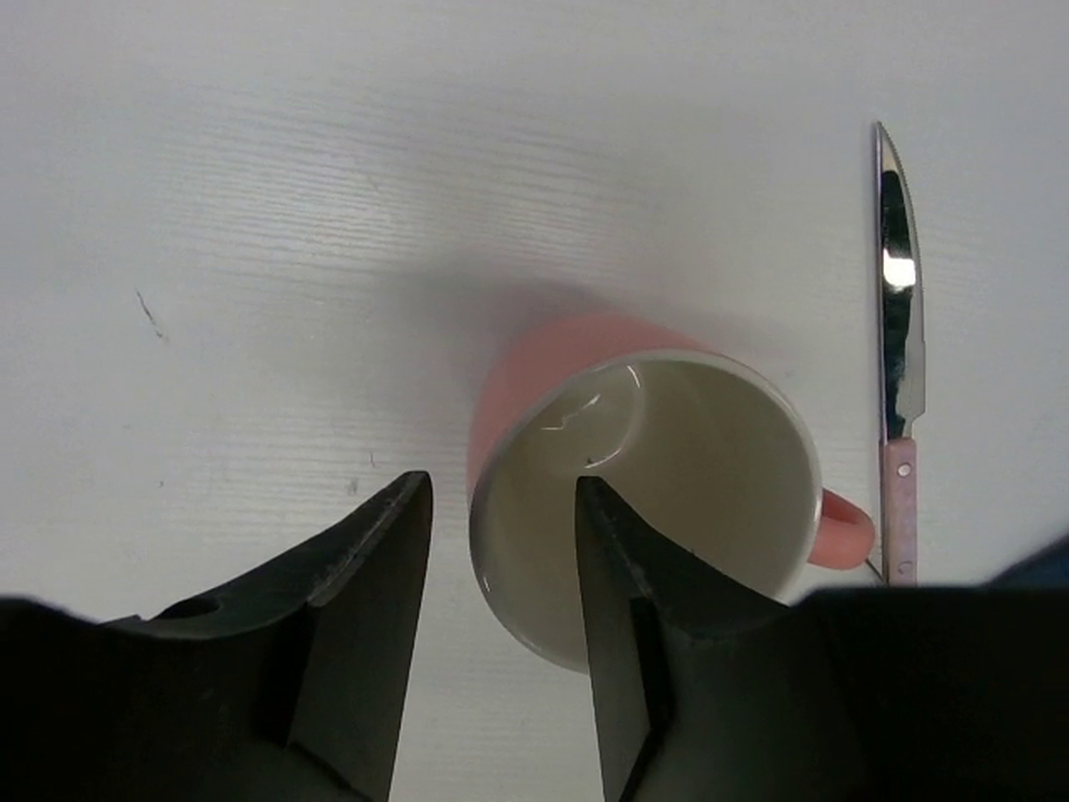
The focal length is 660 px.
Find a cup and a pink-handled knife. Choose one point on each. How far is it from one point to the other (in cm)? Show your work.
Cup: pixel (610, 396), depth ≈ 24.0 cm
Pink-handled knife: pixel (899, 304), depth ≈ 24.5 cm
Difference in the image plane ≈ 11.6 cm
Depth difference = 24.5 - 24.0 = 0.5 cm
Total distance = √(difference in the image plane² + depth difference²) = √(11.6² + 0.5²) = 11.6 cm
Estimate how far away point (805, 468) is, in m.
0.151
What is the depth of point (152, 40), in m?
0.194
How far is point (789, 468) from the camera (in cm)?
15.8
